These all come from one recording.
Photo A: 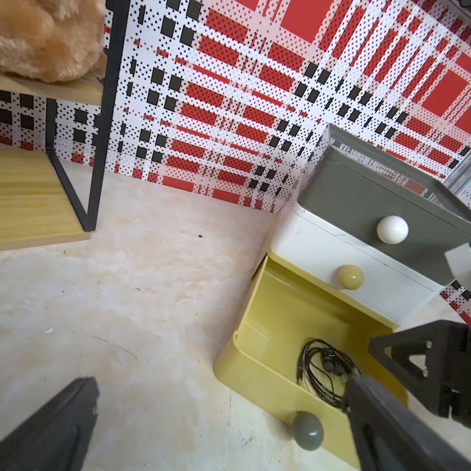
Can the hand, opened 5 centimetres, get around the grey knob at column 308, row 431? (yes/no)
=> Yes
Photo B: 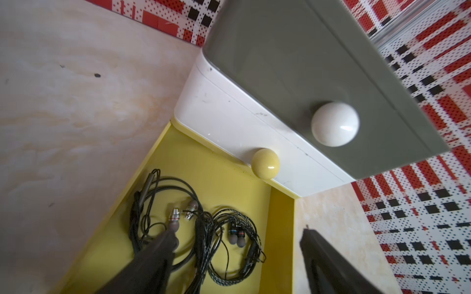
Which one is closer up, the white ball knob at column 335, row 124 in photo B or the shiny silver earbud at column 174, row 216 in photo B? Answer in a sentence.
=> It's the white ball knob.
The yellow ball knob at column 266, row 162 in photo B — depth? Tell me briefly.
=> Approximately 15.5 centimetres.
